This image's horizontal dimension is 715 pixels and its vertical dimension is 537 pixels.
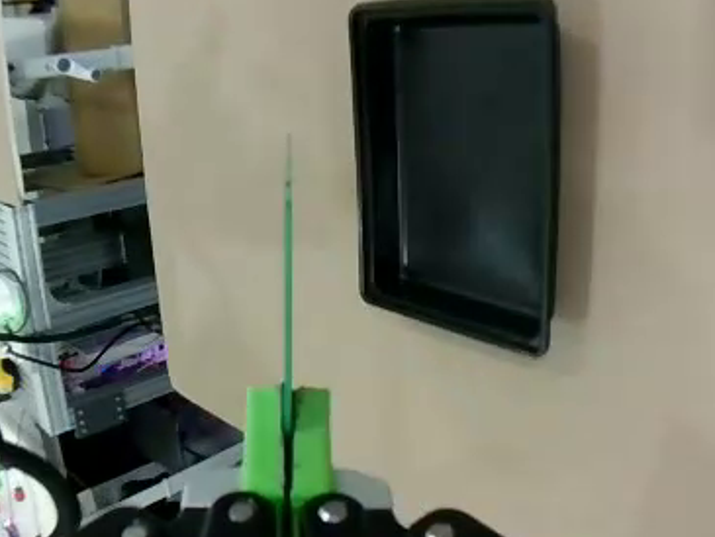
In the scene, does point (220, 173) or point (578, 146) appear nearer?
point (578, 146)

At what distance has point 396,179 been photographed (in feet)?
1.455

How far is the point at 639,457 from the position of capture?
372mm

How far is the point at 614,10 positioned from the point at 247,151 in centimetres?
32.0

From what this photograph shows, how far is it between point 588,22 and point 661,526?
0.284 m

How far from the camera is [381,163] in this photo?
0.431m

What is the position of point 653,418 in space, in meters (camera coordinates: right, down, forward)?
(0.165, 0.083, 0.361)

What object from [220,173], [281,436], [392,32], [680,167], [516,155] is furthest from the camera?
[220,173]

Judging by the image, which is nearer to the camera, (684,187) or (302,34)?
(684,187)

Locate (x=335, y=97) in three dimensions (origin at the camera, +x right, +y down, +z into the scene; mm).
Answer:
(-14, -117, 470)

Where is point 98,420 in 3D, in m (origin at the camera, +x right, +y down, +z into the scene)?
(-0.665, 0.403, 1.709)

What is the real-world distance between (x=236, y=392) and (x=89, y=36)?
1.367 m

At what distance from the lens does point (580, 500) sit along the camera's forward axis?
406mm

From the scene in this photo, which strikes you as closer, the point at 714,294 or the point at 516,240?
the point at 714,294

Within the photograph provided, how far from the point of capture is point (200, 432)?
233.2 centimetres

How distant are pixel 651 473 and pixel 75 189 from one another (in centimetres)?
161.7

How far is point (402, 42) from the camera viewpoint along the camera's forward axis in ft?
1.360

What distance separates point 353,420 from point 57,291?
1.915 meters

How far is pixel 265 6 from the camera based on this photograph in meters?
0.495

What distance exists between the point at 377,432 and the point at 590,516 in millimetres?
181

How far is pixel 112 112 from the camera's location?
168.0cm

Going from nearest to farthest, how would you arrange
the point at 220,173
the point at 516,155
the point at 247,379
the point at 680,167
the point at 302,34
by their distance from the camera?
the point at 680,167, the point at 516,155, the point at 302,34, the point at 220,173, the point at 247,379

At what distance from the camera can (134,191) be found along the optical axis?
65.80 inches
